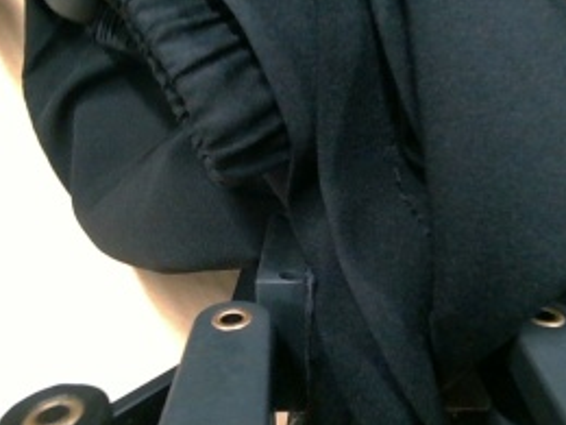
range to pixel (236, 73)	3in
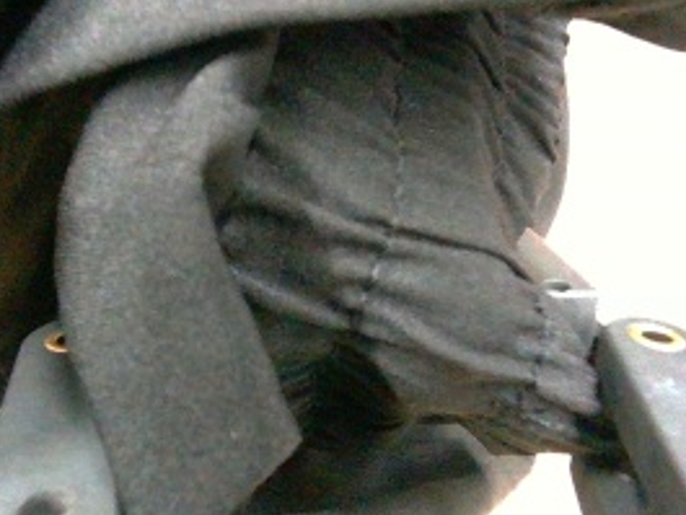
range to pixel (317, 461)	3in
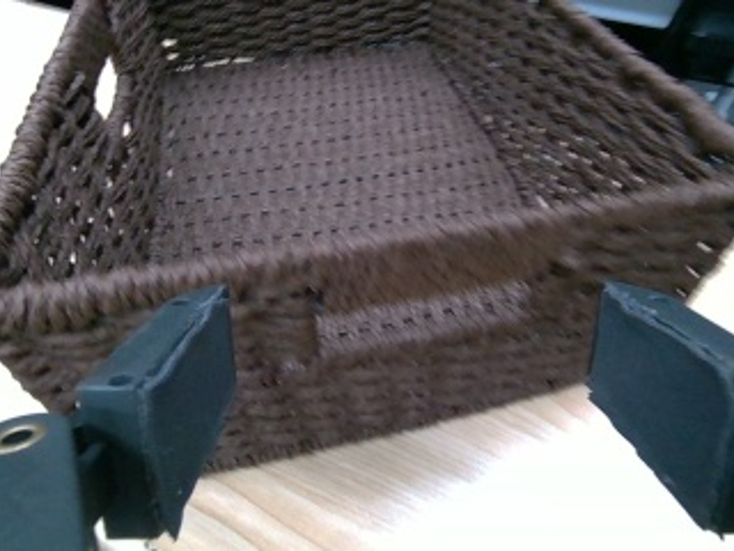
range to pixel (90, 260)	9in
